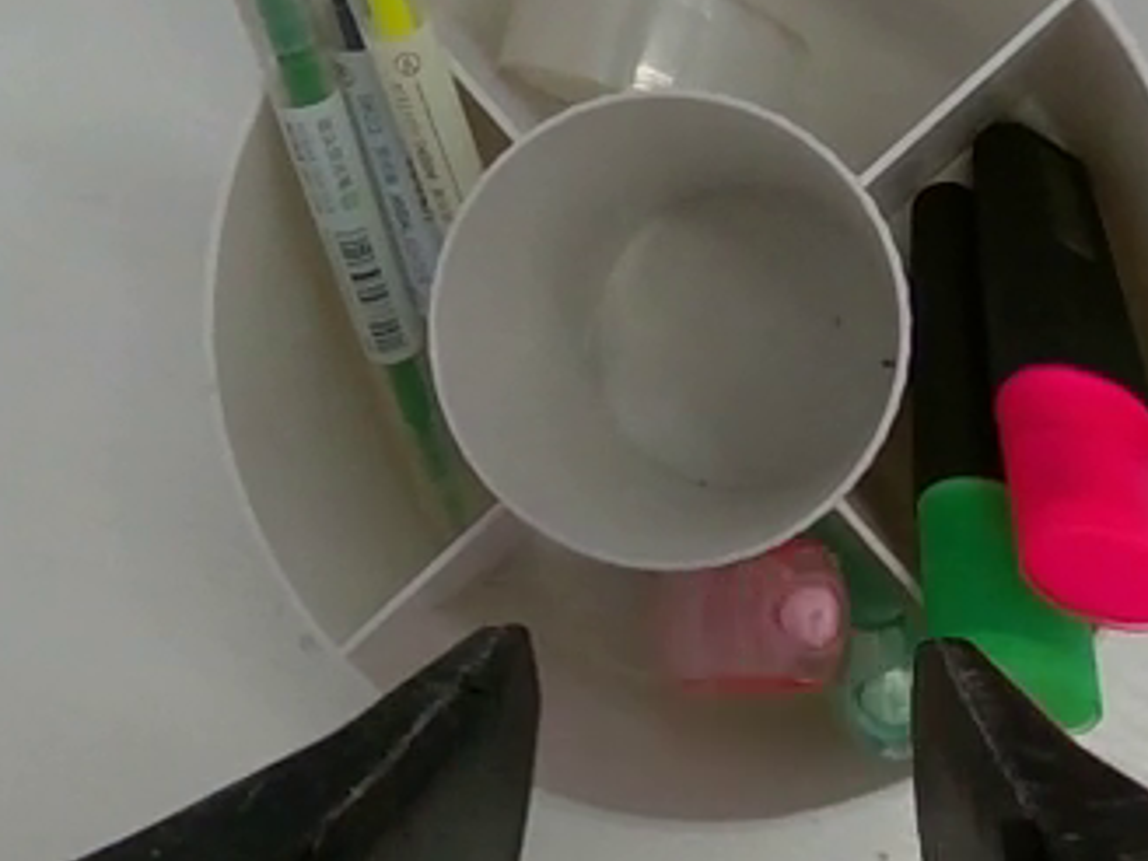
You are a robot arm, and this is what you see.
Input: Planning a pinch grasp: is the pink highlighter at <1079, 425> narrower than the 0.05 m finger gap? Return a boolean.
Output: true
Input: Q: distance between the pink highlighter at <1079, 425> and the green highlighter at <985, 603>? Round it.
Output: Roughly 0.03 m in a straight line.
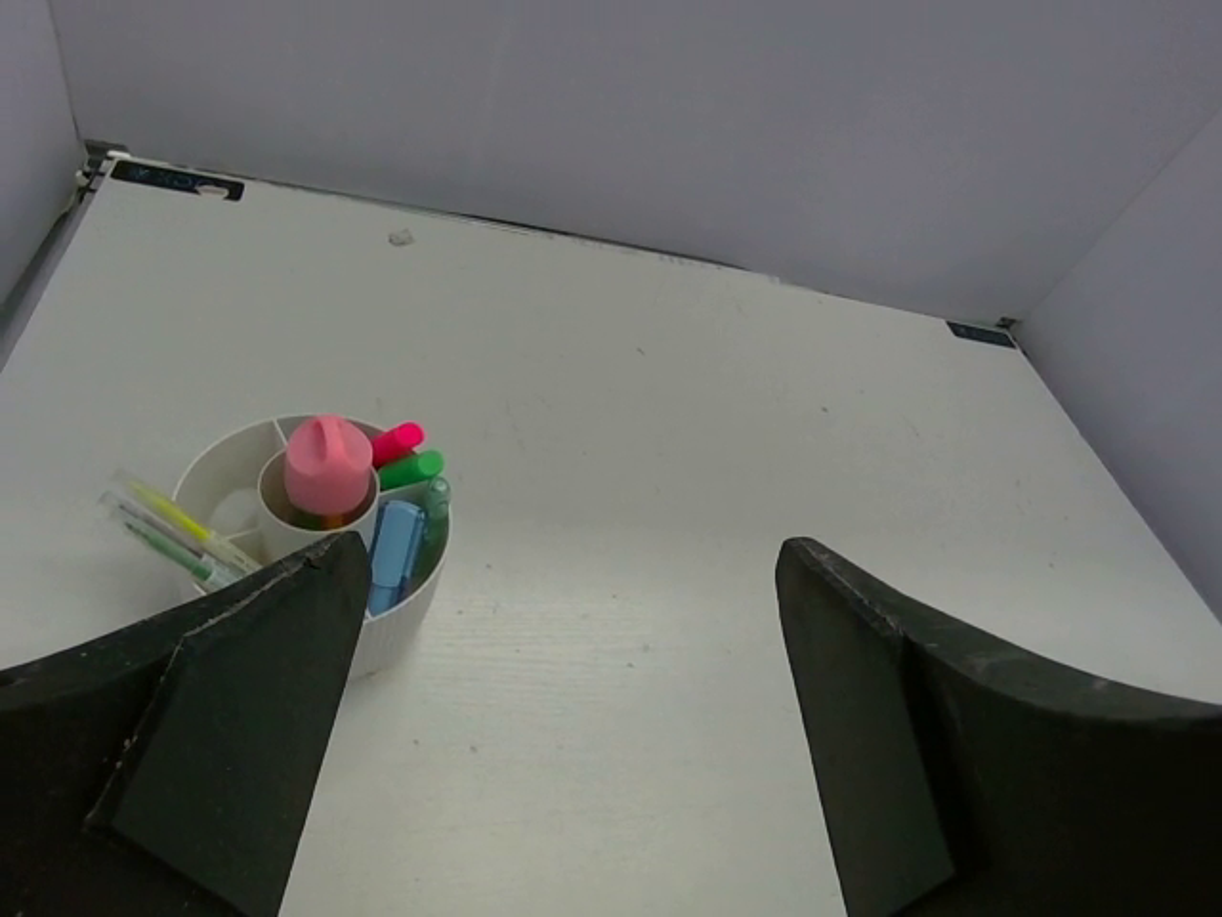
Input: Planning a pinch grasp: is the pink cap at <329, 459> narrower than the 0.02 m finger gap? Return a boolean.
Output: false
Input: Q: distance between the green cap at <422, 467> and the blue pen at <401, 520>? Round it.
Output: Roughly 0.03 m in a straight line.
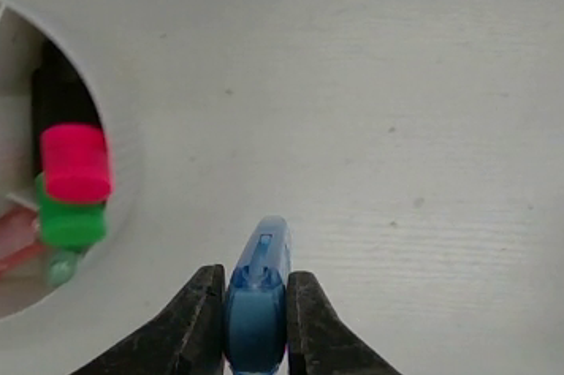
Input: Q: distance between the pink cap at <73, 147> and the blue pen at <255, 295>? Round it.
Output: Roughly 0.15 m in a straight line.
